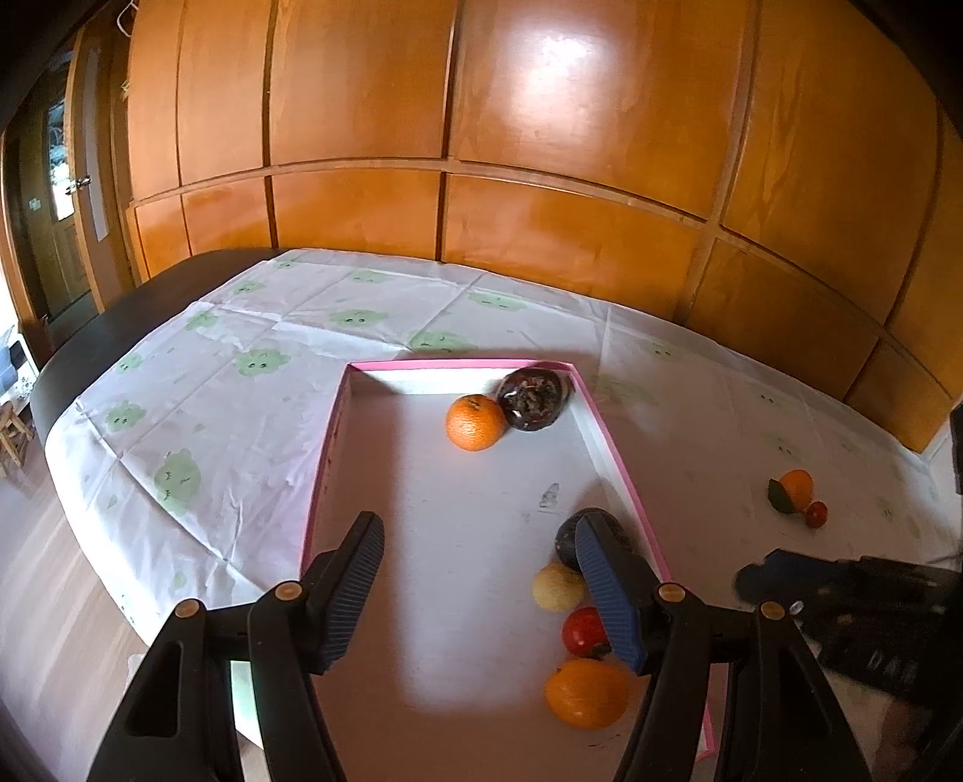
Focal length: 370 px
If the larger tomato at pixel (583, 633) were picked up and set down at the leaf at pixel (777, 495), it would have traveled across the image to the right.
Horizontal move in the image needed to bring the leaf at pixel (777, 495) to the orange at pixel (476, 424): left.
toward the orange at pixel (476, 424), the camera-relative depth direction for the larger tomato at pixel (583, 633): farther
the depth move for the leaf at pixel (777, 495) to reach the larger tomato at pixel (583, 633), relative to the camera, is closer
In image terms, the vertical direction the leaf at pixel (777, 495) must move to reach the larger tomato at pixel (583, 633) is down.
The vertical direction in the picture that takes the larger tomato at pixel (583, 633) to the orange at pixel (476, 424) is up.
